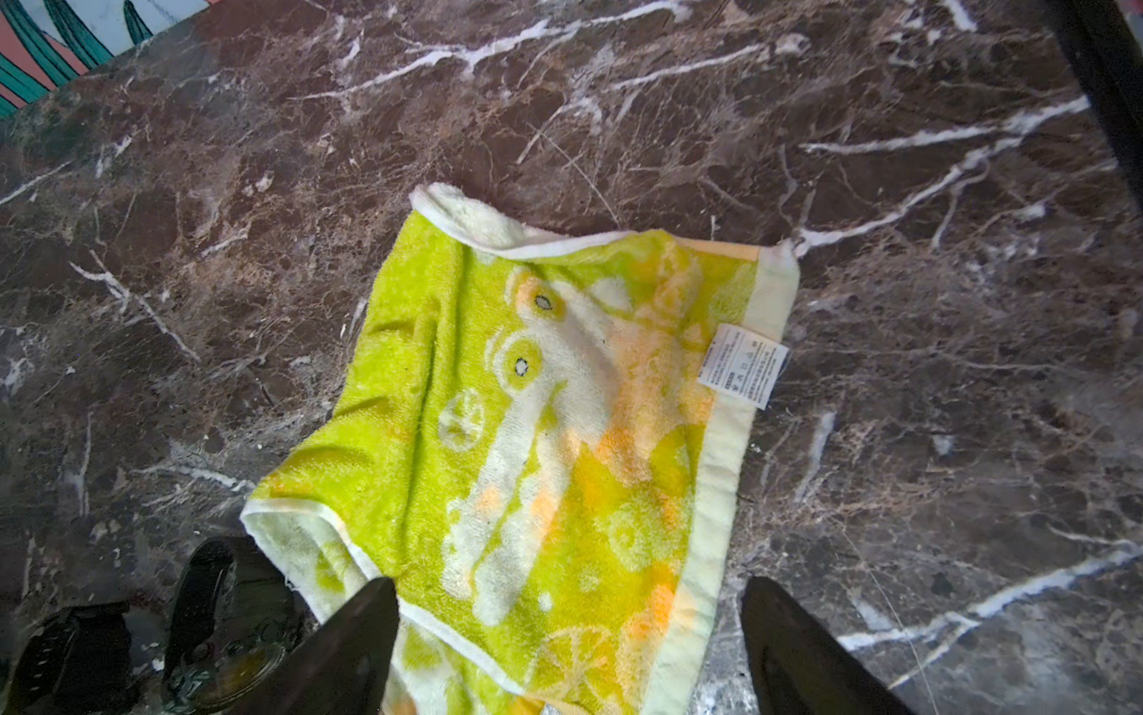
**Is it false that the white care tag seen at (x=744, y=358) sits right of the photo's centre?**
No

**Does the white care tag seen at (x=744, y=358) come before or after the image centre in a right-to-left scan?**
Before

